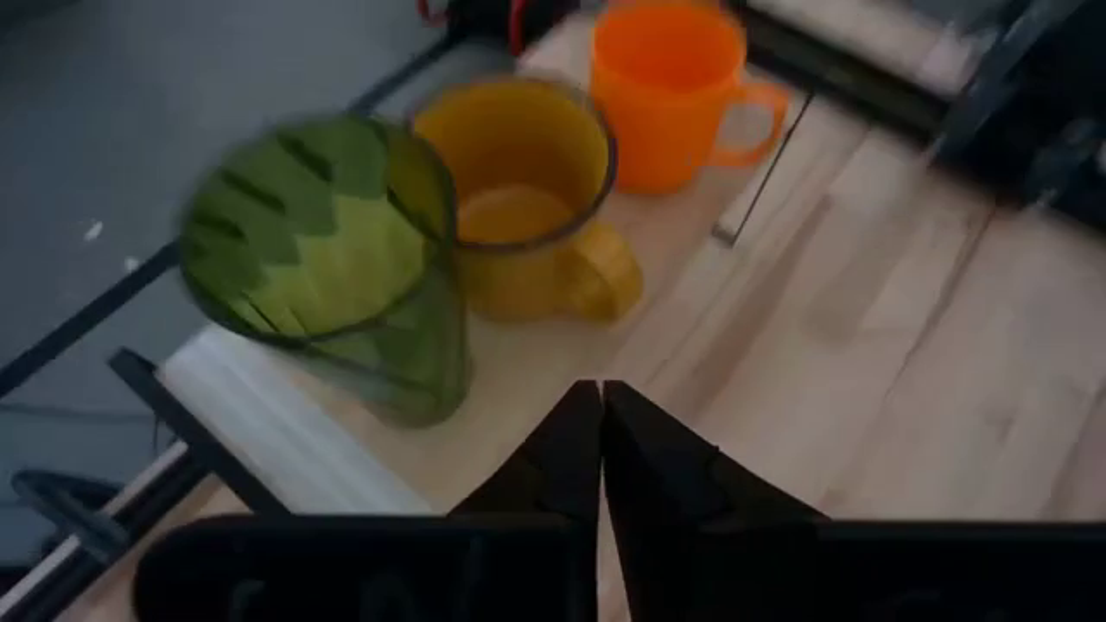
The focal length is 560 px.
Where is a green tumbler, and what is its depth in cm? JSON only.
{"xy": [320, 225], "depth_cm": 22.3}
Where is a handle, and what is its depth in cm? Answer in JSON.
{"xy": [605, 270], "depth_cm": 26.5}
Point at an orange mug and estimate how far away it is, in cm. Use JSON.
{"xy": [666, 45], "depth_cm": 33.5}
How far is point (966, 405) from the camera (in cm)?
46.8
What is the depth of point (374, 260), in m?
0.243
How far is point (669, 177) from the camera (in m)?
0.358
